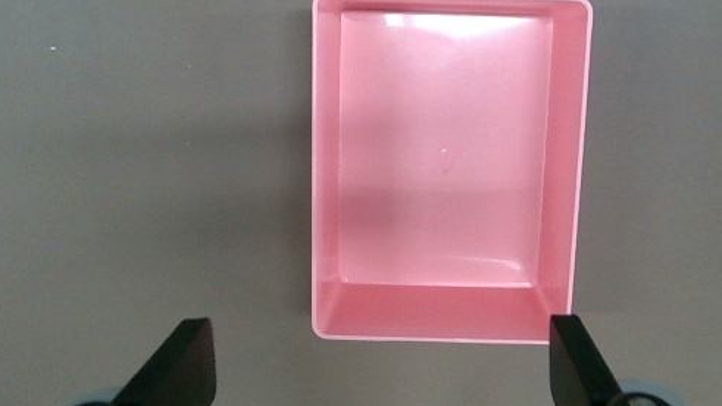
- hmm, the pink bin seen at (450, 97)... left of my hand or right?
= right
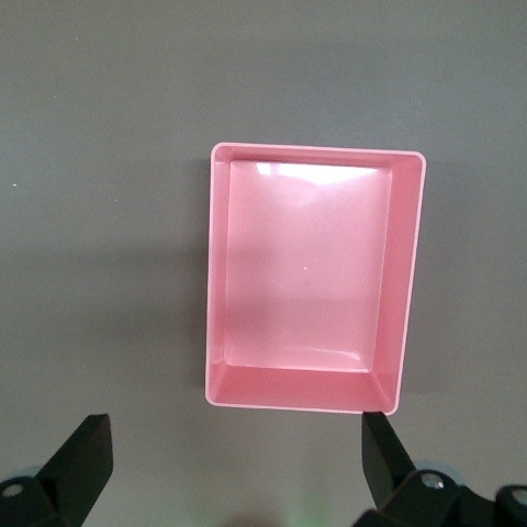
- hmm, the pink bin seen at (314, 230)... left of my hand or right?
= right
